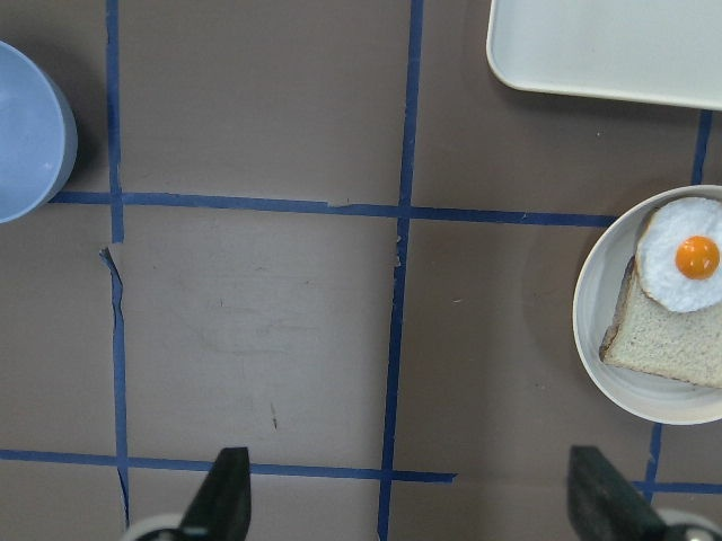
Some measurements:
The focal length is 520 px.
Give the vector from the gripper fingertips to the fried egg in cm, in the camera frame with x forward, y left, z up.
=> 24.9, -23.6, 8.1
